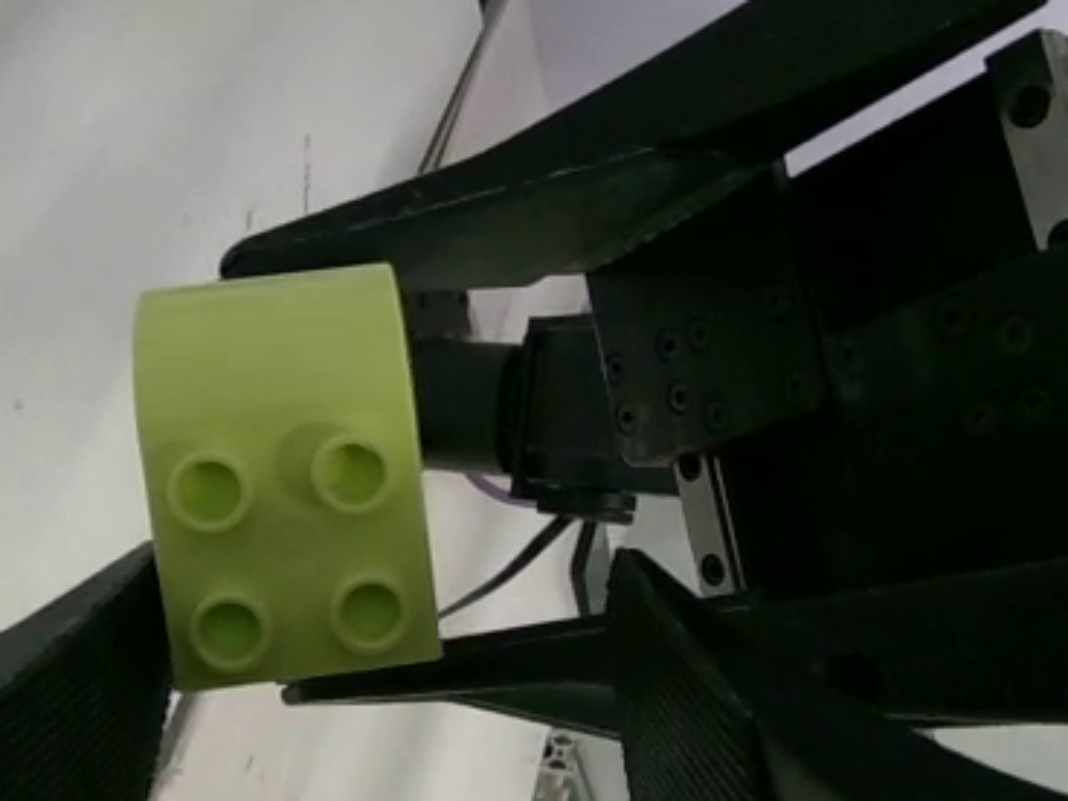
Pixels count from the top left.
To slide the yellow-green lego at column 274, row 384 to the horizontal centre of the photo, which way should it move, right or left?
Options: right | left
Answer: right
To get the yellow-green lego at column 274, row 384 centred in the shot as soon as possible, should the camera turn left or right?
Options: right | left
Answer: left
